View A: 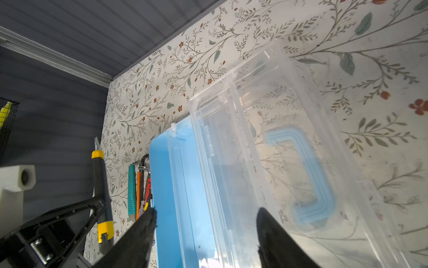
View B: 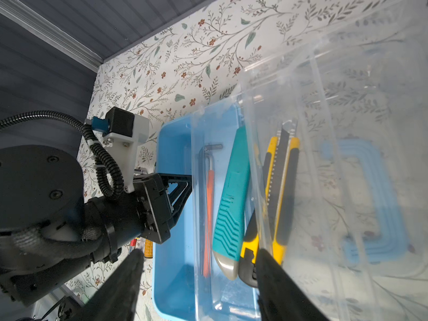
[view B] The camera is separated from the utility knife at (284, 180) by 18.4 centimetres.
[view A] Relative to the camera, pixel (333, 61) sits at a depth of 22.8 centimetres.
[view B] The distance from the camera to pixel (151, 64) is 49.6 centimetres.
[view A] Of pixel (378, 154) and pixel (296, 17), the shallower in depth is pixel (378, 154).
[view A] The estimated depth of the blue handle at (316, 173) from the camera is 21.6 centimetres.
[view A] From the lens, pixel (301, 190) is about 22.3 centimetres away.
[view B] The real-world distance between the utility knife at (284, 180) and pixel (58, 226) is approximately 18.4 centimetres.
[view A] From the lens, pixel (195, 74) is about 39.9 centimetres away.
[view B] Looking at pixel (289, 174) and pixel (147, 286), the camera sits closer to pixel (289, 174).
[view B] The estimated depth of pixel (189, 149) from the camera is 36.5 centimetres.
